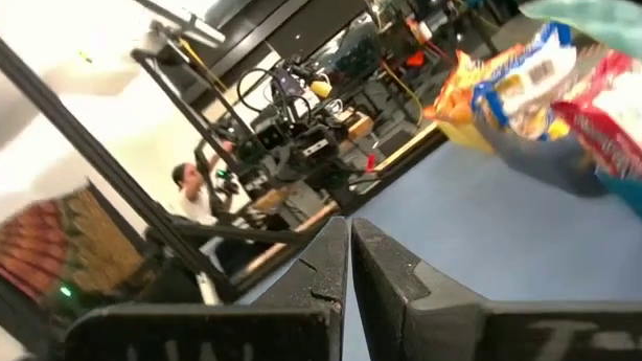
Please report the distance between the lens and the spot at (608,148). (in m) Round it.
0.24 m.
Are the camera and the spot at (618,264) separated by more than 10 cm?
Yes.
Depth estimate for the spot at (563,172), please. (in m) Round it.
0.34 m.
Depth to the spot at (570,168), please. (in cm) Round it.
33 cm.
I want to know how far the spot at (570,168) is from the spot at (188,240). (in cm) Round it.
72 cm.
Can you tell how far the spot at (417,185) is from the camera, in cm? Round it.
61 cm.
